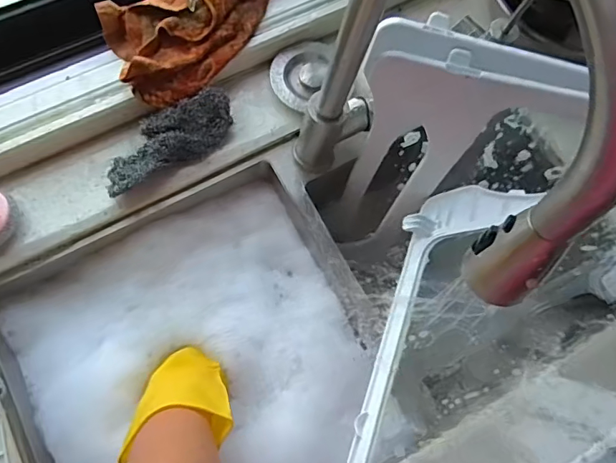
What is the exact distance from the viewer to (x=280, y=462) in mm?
544

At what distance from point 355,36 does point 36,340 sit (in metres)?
0.478

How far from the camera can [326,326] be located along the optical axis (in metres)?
0.609

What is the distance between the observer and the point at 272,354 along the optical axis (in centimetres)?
57.8

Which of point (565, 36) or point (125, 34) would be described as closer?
point (125, 34)

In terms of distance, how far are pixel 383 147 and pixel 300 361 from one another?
26.9 cm

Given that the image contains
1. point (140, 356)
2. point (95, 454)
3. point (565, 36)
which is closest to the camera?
point (95, 454)

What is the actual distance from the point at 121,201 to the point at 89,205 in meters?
0.038

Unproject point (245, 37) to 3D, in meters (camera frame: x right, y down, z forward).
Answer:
(-0.077, -0.237, 0.575)

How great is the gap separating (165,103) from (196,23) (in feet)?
0.334

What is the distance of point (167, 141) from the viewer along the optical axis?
0.530m

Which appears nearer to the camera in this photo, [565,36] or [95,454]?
[95,454]

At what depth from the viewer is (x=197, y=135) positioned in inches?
21.74

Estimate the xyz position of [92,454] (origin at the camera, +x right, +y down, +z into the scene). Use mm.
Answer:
(-233, 240, 504)

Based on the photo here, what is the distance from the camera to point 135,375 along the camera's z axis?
0.549m

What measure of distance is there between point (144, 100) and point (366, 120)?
0.845ft

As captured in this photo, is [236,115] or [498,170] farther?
[236,115]

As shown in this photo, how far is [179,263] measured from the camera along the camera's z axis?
0.589m

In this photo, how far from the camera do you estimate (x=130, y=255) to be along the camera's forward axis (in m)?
0.575

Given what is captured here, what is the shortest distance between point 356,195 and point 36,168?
1.282 feet

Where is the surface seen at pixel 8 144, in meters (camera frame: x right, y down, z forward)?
(-0.329, -0.096, 0.497)

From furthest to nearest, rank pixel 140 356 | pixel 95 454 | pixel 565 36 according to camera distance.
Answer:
pixel 565 36
pixel 140 356
pixel 95 454

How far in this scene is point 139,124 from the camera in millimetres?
545
